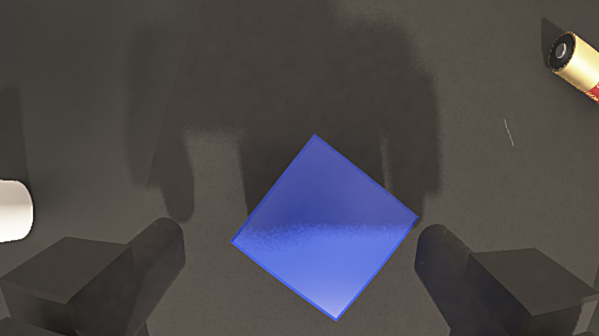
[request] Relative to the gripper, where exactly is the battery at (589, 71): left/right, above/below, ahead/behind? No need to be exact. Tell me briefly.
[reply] 6in to the right, 3in up and 1in forward to reach the battery at (589, 71).
